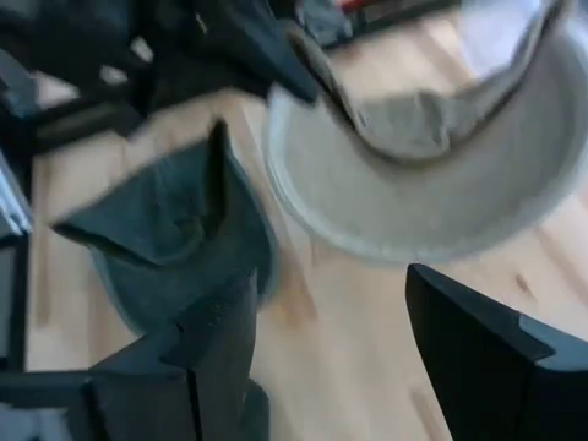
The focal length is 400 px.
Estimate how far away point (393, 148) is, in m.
0.205
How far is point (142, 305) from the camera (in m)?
0.361
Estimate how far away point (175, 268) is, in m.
0.382
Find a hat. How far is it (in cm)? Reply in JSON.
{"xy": [174, 233], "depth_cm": 40.4}
